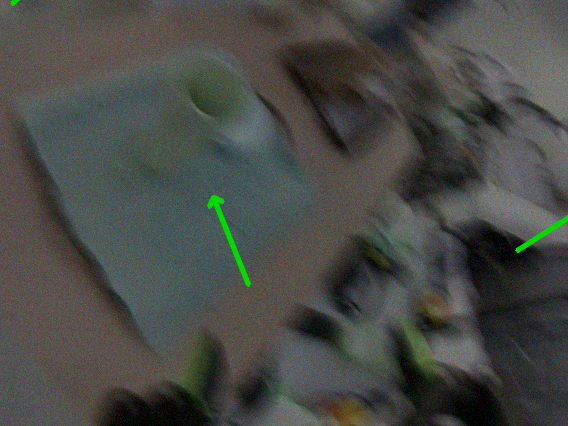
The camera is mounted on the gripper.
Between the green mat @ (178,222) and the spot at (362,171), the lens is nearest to the green mat @ (178,222).
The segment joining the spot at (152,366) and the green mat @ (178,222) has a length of 0.191m.
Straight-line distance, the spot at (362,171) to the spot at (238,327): 0.498m.
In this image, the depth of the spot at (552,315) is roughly 2.646m.
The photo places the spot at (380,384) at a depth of 0.825m.
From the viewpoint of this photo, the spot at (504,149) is 1.969m away.
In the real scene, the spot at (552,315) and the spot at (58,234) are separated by 4.241m, point to point.
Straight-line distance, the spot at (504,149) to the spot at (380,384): 2.039m.
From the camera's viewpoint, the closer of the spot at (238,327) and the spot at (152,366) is the spot at (152,366).
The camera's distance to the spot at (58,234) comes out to 0.311m.
